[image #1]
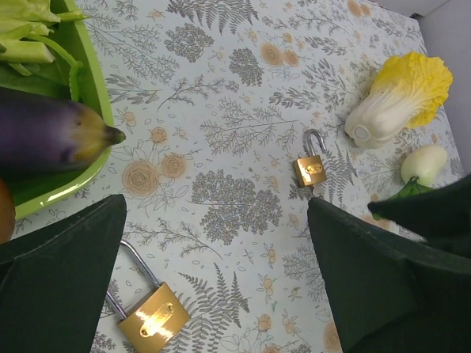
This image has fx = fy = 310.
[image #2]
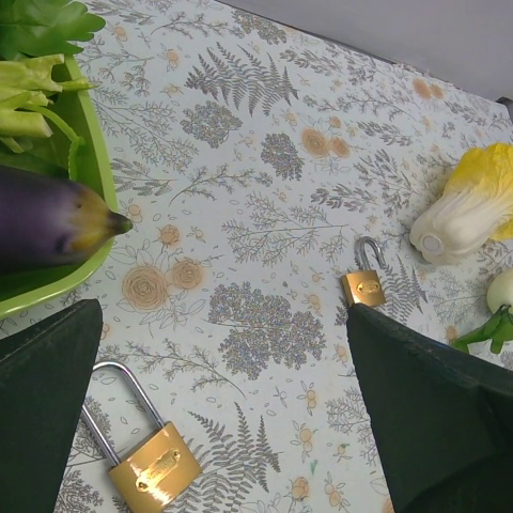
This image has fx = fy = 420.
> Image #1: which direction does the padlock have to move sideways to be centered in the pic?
left
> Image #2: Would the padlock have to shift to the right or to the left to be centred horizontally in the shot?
right
